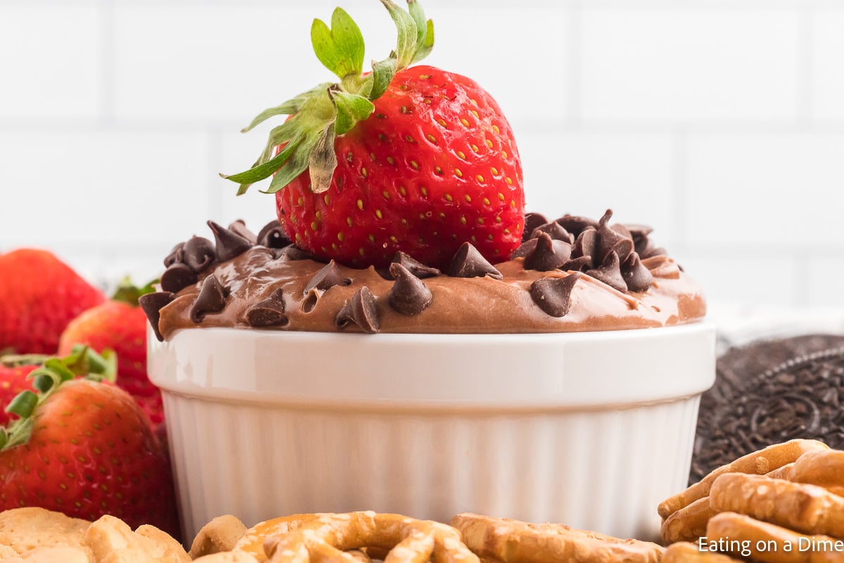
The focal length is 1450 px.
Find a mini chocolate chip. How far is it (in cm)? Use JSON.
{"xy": [408, 291], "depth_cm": 22.1}
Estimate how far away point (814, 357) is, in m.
0.306
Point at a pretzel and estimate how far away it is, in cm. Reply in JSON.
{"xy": [742, 465], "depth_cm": 22.5}
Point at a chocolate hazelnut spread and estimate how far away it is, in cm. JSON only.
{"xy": [440, 293], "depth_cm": 22.5}
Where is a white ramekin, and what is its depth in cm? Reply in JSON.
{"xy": [435, 424], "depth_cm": 22.7}
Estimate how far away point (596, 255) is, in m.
0.249
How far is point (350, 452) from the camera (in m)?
0.229
